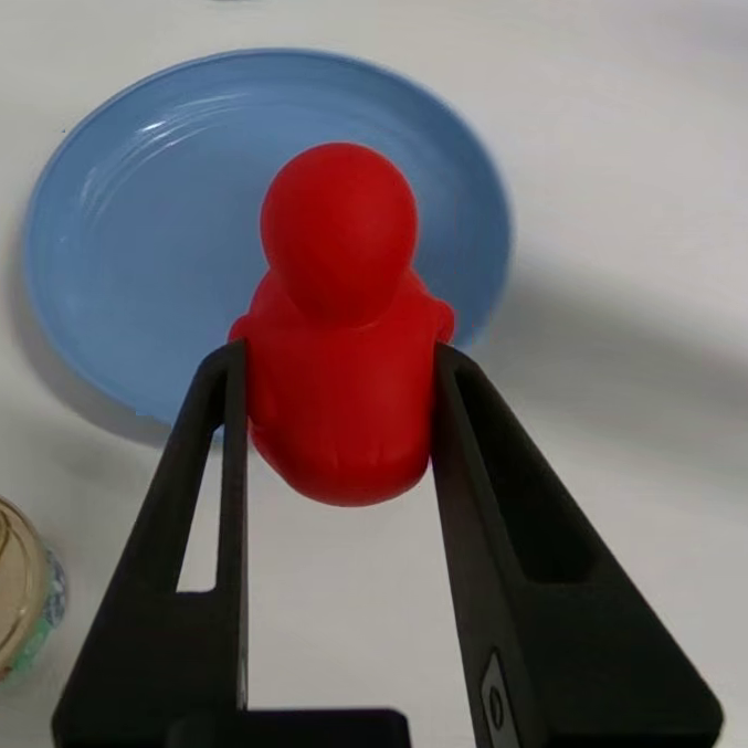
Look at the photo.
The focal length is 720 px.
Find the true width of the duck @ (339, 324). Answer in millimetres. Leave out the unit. 33
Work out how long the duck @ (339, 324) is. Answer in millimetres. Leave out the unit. 53
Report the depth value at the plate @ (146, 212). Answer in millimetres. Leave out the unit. 323
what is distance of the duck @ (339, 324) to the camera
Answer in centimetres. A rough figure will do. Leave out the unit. 11
